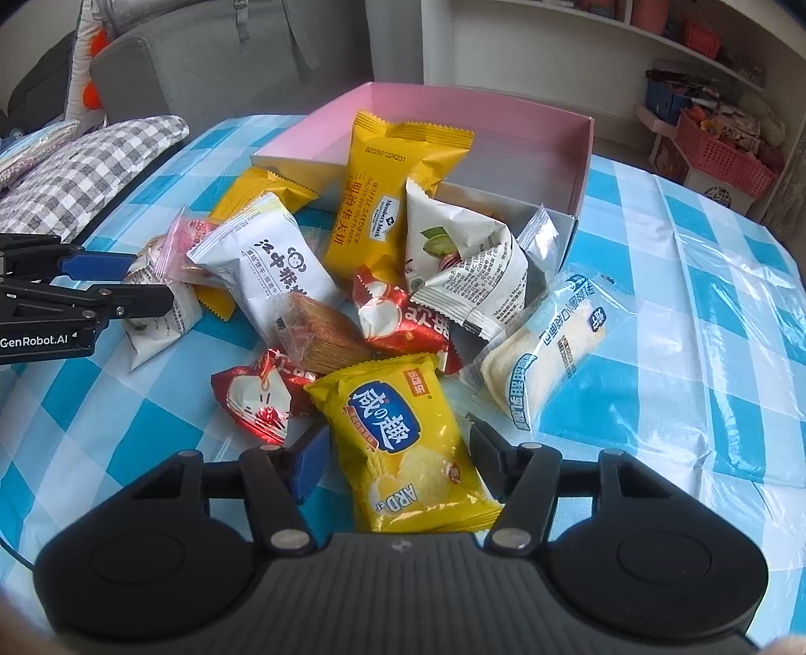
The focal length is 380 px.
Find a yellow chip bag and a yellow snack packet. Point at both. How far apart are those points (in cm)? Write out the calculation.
Yellow chip bag: at (404, 460), depth: about 13.9 cm
Yellow snack packet: at (387, 153), depth: about 18.2 cm
Difference across the image: about 14.6 cm
Depth difference = 18.2 - 13.9 = 4.3 cm
Distance = sqrt(difference across the image^2 + depth difference^2) = sqrt(14.6^2 + 4.3^2) = 15.2 cm
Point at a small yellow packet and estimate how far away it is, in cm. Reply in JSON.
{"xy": [256, 180], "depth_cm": 24.0}
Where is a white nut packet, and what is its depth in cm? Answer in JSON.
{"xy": [261, 255], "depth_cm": 18.4}
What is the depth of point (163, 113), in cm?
39.2
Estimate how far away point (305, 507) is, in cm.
15.7
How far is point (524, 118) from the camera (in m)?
0.32
